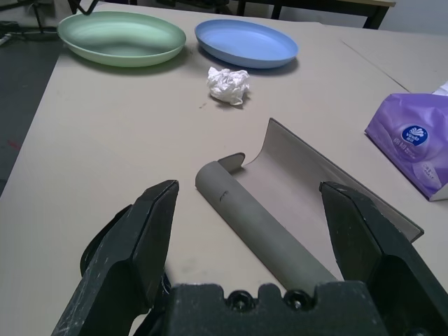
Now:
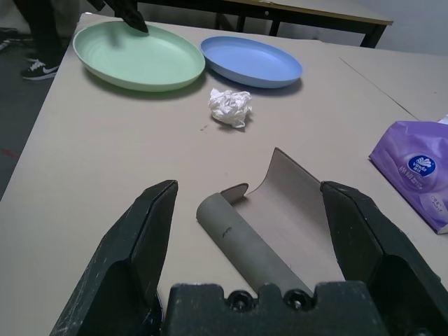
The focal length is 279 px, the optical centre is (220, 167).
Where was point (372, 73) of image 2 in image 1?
[371, 53]
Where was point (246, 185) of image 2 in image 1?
[243, 154]
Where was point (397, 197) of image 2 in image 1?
[391, 168]
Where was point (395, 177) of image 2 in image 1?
[390, 149]
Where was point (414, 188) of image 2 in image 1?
[407, 158]
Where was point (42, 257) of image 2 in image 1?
[52, 219]
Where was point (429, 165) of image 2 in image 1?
[421, 134]
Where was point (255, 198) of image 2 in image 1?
[253, 168]
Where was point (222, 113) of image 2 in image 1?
[220, 91]
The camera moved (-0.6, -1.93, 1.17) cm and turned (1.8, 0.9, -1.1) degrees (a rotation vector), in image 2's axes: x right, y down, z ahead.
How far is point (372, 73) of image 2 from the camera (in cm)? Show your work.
Same point in image 1: (371, 53)
Lens distortion: small
Without the rotation = (371, 53) rotated by (-1.8, -0.9, 1.1) degrees = (366, 67)
Disparity in x = 366 - 372 = -6 px, too small to triangulate
Depth by eye ~ 62.2 cm
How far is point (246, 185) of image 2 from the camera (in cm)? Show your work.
Same point in image 1: (243, 154)
Lens distortion: small
Without the rotation = (243, 154) rotated by (-1.8, -0.9, 1.1) degrees = (239, 163)
Disparity in y = 163 - 185 = -22 px
Pixels from centre = 163 - 167 = -4 px
Depth = (focal length * move down - pixels from centre * move ahead) / disparity = (279 * (-1.93) - (-4) * 1.17) / (-22) = (-538.47 - (-4.68)) / (-22) = -533.79 / (-22) = 24.3 cm
